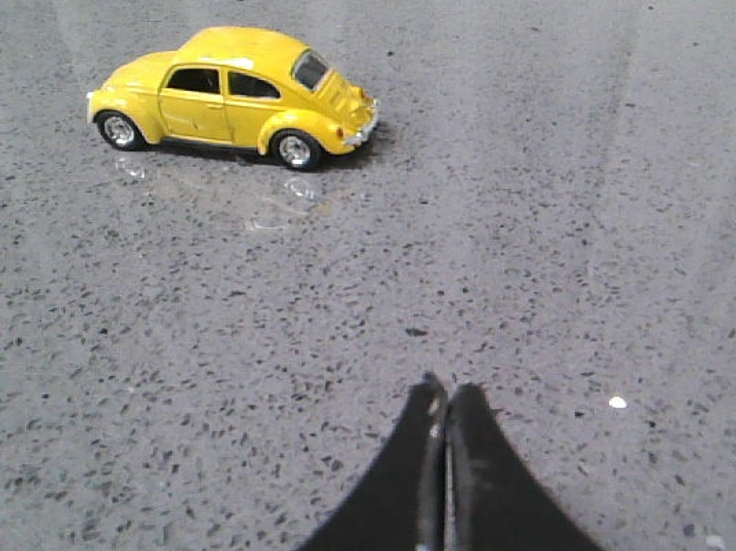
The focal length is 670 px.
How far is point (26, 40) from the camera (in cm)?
34.7
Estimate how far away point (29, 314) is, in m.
0.192
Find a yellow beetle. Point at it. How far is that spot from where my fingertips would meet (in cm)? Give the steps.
Where the fingertips would meet: pixel (450, 429), depth ≈ 11.7 cm
Yellow beetle: pixel (252, 88), depth ≈ 24.6 cm
Forward = object depth − fingertip depth = 24.6 − 11.7 = 12.9 cm
Right of the fingertips ≈ -7.1 cm
Down from the fingertips ≈ -8.9 cm
Distance = √(forward² + right² + down²) = √(12.9² + (-7.1)² + (-8.9)²) = 17.2 cm
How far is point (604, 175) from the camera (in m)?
0.265
